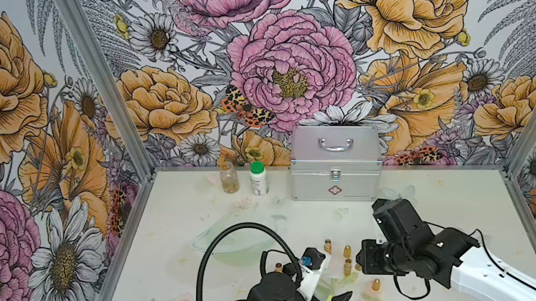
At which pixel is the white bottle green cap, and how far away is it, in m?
(258, 172), 1.113 m
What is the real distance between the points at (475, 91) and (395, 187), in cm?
35.0
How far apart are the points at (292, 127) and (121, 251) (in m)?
0.608
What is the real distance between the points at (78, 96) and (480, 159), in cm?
117.8
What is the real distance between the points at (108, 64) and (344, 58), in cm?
61.2
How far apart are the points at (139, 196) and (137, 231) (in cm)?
18.4
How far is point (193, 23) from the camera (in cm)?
91.9
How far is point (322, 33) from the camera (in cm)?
93.9
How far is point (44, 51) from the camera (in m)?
0.804
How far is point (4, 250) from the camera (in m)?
0.701
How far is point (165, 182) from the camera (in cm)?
121.8
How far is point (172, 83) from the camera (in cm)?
103.7
